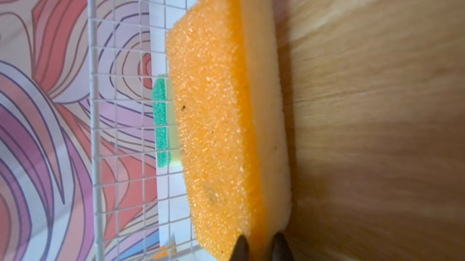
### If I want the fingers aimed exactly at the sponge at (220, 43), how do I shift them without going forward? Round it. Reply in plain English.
Pointing the fingers straight at the sponge at (220, 43) calls for a shift of 1 centimeter to the left and 7 centimeters up.

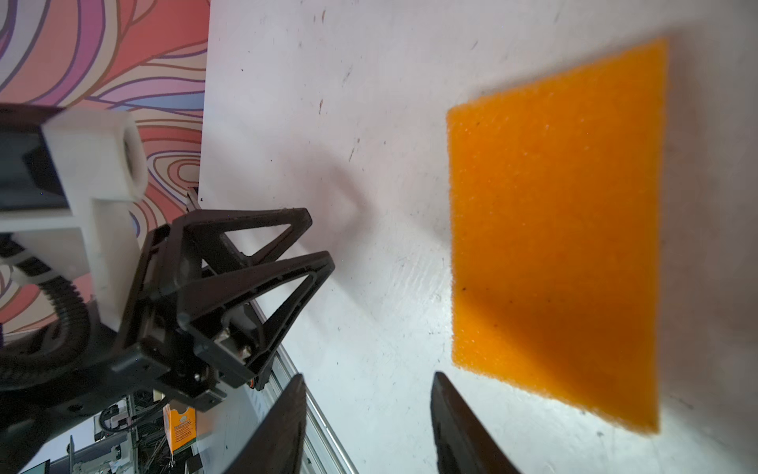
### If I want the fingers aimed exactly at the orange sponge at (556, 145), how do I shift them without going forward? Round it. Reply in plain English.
Pointing the fingers straight at the orange sponge at (556, 145) calls for a shift of 8 centimeters to the right and 7 centimeters up.

